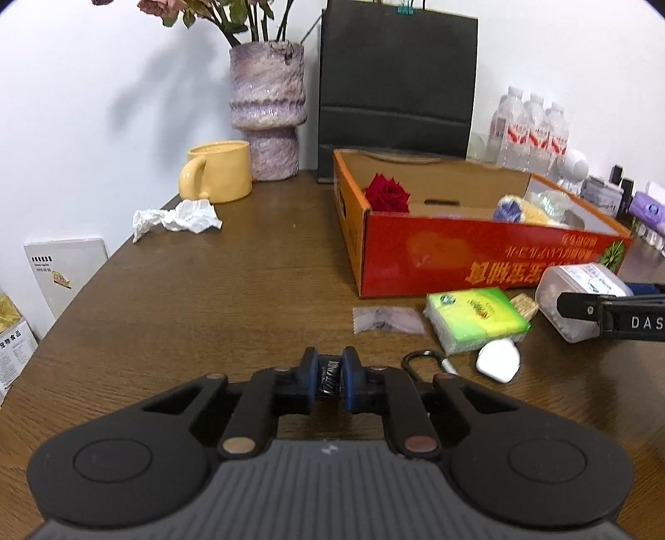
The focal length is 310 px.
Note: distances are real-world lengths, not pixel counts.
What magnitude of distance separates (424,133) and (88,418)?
0.552 m

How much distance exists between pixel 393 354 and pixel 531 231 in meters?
0.149

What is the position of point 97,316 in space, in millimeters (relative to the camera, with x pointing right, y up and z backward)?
(-198, -33, -208)

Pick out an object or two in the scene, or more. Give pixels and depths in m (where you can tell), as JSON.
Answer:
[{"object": "black ring", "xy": [420, 362]}, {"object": "white case", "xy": [499, 359], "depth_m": 0.169}, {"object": "purple vase", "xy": [268, 108], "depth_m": 0.426}, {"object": "clear sachet", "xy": [389, 320]}, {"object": "yellow mug", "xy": [220, 170], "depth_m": 0.390}, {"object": "black paper bag", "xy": [399, 83], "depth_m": 0.417}]

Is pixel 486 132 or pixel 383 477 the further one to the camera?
pixel 486 132

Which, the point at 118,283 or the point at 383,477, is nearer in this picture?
the point at 383,477

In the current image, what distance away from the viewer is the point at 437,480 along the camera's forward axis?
47mm

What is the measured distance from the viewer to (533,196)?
13.60 inches

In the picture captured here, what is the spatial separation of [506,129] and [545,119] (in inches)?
4.78

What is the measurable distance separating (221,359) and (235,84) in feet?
1.416

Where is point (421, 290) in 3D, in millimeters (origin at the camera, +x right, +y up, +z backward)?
(72, -10, -239)

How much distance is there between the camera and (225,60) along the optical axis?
472 millimetres

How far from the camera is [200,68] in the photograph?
0.476 m

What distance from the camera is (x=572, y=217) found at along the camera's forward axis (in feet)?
1.088

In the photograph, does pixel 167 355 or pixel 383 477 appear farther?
pixel 167 355

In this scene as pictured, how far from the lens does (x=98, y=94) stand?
18.32 inches

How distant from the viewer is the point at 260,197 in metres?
0.435

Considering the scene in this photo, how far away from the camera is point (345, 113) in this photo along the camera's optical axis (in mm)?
443
